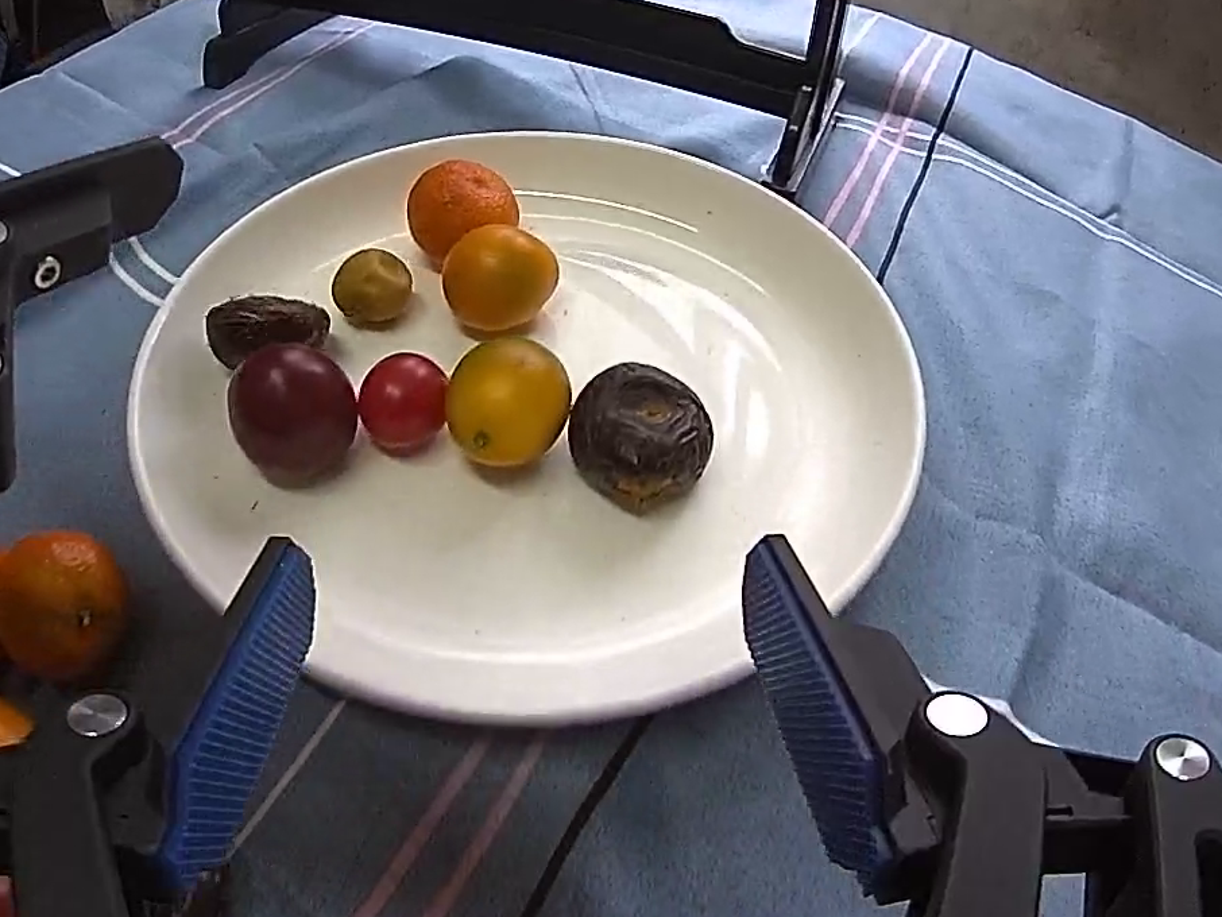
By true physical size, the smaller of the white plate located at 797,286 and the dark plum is the dark plum.
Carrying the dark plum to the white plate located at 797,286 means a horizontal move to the right in the frame.
